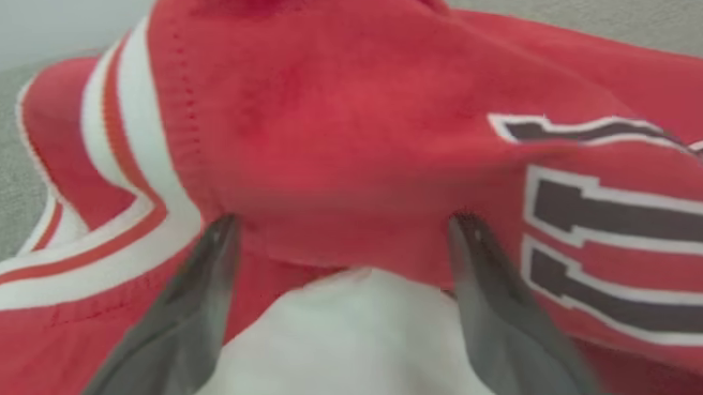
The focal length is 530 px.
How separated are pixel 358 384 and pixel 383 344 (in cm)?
1.2

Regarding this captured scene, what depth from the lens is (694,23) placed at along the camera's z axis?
259 mm

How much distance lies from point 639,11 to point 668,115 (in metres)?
0.13

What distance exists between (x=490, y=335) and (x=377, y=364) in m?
0.05

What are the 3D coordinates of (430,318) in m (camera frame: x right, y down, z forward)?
(0.020, 0.031, 0.130)

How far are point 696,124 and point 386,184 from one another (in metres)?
0.12

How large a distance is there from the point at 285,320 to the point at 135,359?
0.208ft

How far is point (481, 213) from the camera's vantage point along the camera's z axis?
10.6 cm

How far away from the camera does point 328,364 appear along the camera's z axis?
0.13 m

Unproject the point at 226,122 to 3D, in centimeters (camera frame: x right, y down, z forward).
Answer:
(-2.4, -1.5, 10.2)

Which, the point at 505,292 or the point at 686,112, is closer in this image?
the point at 505,292

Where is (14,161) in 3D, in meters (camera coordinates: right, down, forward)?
(-0.119, -0.013, 0.179)

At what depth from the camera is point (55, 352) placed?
11.7 cm

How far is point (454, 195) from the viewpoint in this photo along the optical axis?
0.345ft

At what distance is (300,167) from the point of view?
4.05 inches

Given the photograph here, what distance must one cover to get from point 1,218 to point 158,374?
12.1 cm

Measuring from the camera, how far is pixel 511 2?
0.917 ft

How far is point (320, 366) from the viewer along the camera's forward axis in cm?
12.5

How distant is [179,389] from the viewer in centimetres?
7.7
